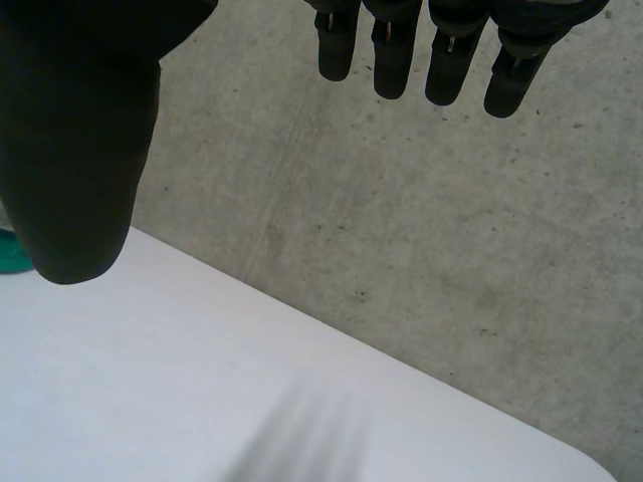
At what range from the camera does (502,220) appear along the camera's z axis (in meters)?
0.607

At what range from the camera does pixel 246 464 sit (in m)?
0.328

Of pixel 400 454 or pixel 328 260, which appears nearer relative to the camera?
pixel 400 454

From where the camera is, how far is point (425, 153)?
62.8 centimetres

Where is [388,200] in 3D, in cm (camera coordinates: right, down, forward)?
(11.5, -6.1, 65.1)

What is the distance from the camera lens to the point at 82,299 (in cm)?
46.5

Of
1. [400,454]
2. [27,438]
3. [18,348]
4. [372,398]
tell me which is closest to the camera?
[27,438]

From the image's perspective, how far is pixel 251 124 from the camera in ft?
2.297

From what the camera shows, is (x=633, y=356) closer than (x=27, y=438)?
No

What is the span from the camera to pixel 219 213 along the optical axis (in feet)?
2.406

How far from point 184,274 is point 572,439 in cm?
66.9

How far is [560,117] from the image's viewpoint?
22.59 inches

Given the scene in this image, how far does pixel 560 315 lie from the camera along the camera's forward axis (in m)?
0.598

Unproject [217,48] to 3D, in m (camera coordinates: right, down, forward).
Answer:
(-0.180, -0.338, 0.704)

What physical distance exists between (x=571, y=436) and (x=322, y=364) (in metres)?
0.416

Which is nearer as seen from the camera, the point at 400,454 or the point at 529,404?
the point at 400,454

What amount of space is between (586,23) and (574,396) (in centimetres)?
55.0

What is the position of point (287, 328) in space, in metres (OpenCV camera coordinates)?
(-0.047, 0.141, 0.615)

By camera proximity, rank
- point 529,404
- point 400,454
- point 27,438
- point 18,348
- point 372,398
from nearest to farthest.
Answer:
point 27,438, point 18,348, point 400,454, point 372,398, point 529,404

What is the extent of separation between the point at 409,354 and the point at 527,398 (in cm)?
19.3

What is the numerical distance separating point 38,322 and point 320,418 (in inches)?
12.11

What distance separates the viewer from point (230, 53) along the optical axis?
69.8cm

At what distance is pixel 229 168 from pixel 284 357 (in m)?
0.366
